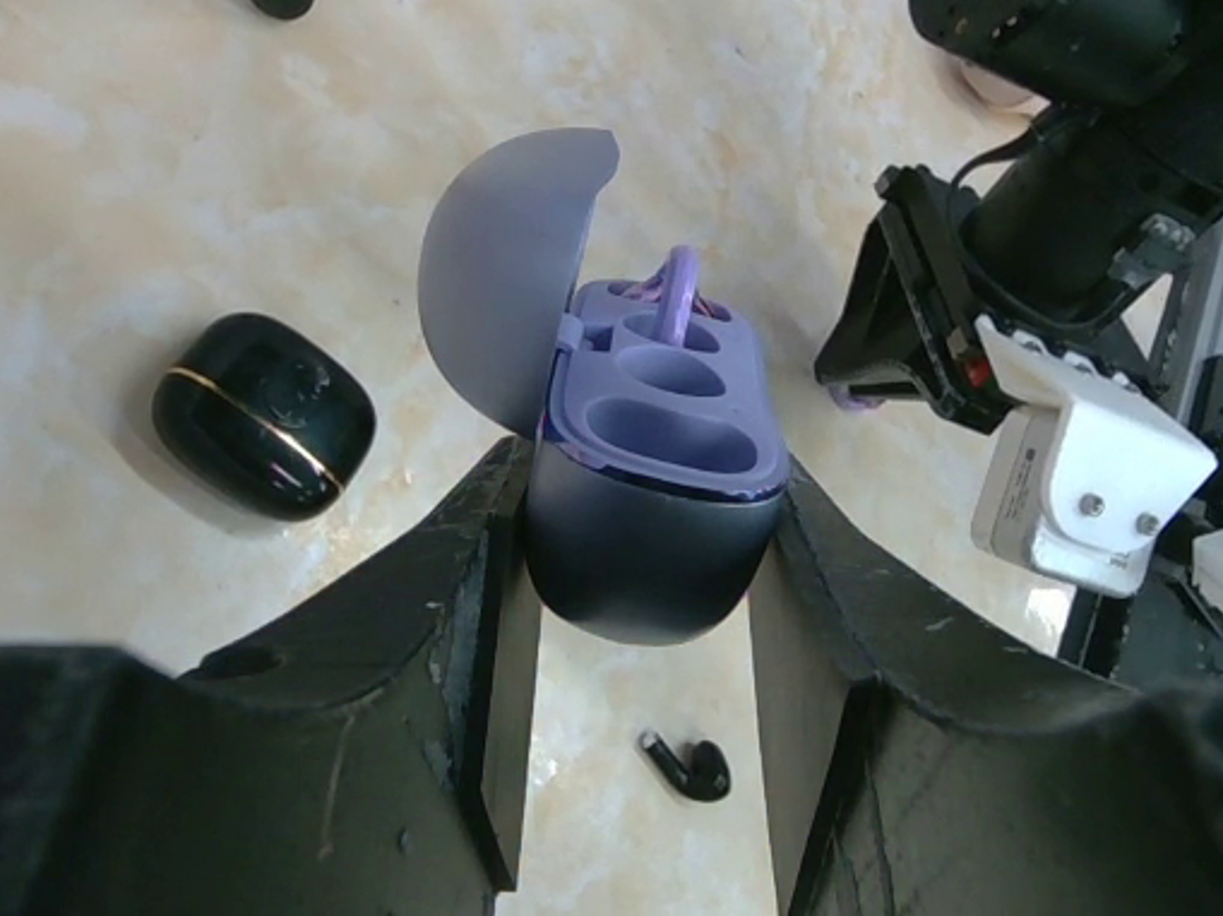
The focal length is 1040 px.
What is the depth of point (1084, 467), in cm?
26.0
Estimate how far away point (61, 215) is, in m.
0.265
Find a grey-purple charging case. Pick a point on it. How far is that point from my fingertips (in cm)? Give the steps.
Where the fingertips would meet: at (641, 474), depth: about 14.9 cm
Grey-purple charging case: at (642, 412), depth: about 11.4 cm
Ahead = object depth - fingertip depth = 11.4 - 14.9 = -3.5 cm
Right of the fingertips: about 0.0 cm
Down from the fingertips: about -1.1 cm
Straight-line distance = sqrt(ahead^2 + right^2 + down^2) = sqrt((-3.5)^2 + 0.0^2 + (-1.1)^2) = 3.7 cm
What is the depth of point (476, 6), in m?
0.377
